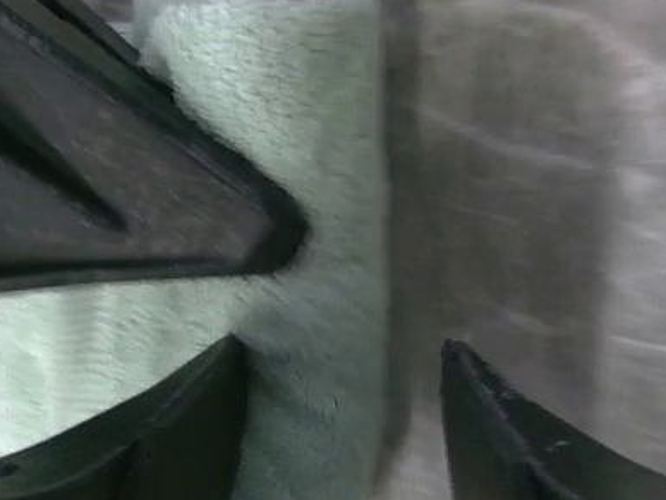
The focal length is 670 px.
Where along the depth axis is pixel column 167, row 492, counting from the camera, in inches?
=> 3.6 inches
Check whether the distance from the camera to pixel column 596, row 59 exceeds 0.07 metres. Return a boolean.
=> true
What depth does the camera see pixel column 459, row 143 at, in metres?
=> 0.149 metres
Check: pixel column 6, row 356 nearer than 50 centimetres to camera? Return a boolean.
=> true
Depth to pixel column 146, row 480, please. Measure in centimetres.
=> 8.4 centimetres
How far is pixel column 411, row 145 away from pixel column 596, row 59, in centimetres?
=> 4.3 centimetres
